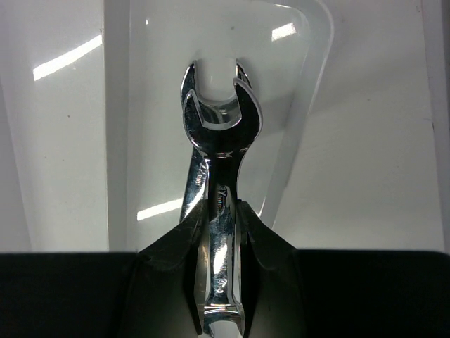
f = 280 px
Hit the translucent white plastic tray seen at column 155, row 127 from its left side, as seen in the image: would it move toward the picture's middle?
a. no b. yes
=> b. yes
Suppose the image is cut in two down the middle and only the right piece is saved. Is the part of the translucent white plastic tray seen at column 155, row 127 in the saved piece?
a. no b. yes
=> a. no
